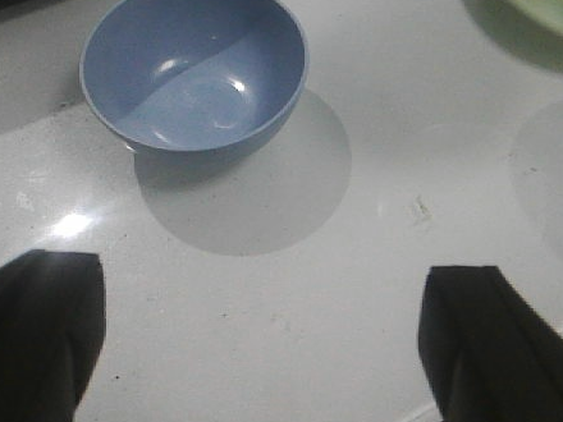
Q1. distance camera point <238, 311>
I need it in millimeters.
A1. From the lens, point <238, 311> is about 351 millimeters away.

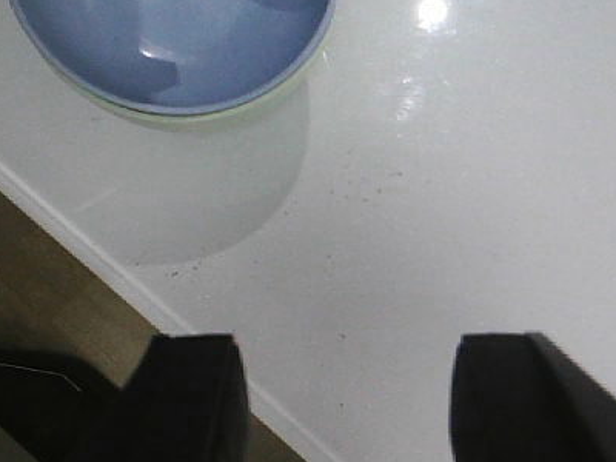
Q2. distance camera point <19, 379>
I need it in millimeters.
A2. From the lens, point <19, 379> is about 1087 millimeters away.

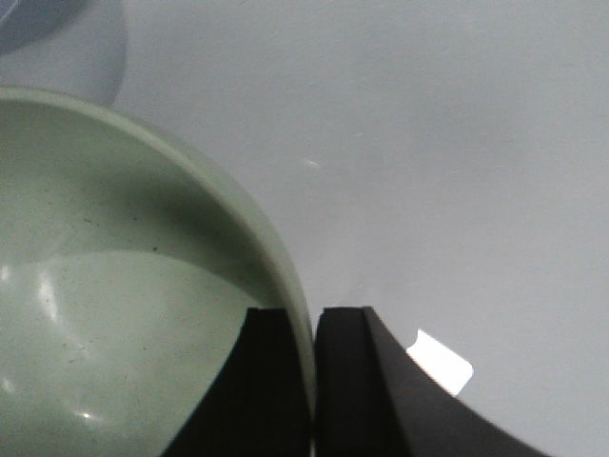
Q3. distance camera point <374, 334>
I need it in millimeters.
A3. From the lens, point <374, 334> is about 101 millimeters away.

